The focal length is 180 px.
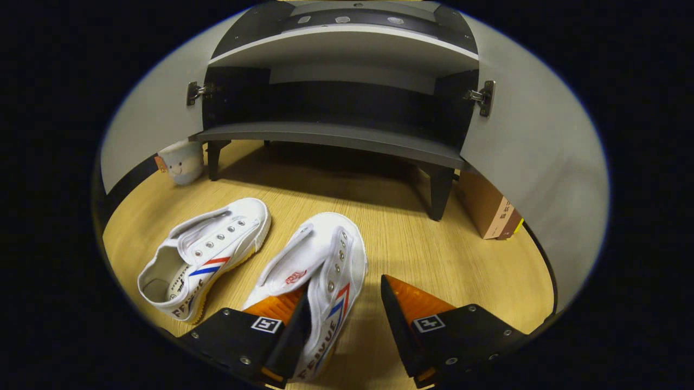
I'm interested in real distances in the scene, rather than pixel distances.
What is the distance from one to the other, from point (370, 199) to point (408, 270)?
0.529 feet

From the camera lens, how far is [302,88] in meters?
0.392

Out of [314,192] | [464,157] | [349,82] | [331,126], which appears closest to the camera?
[464,157]

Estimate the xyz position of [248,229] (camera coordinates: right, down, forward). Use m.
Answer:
(-0.115, 0.040, 0.173)

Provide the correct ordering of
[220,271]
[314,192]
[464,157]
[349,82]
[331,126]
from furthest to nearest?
[349,82] > [314,192] > [331,126] > [464,157] > [220,271]

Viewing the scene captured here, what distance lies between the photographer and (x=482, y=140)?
14.7 centimetres

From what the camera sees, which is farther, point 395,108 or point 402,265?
point 395,108

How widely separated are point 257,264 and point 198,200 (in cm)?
22.1

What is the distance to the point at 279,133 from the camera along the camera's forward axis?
0.207 m

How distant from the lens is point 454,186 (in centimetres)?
38.1

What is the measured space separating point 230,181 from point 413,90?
0.545 m

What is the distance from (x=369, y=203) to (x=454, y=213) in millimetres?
181

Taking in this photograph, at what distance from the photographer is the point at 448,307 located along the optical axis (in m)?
0.075

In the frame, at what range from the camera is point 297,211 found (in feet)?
0.870

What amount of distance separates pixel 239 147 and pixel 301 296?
1.911ft

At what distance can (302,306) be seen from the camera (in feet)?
0.294

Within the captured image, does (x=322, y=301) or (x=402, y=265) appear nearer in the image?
(x=322, y=301)

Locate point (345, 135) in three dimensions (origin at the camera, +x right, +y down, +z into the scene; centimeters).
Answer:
(-0.3, -9.3, 20.8)

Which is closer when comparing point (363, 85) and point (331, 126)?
point (331, 126)

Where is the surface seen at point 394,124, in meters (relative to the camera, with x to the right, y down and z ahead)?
(0.102, -0.183, 0.334)

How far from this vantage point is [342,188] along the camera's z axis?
0.333 meters

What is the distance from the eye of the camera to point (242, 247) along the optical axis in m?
0.158

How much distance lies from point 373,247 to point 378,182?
18.8 centimetres
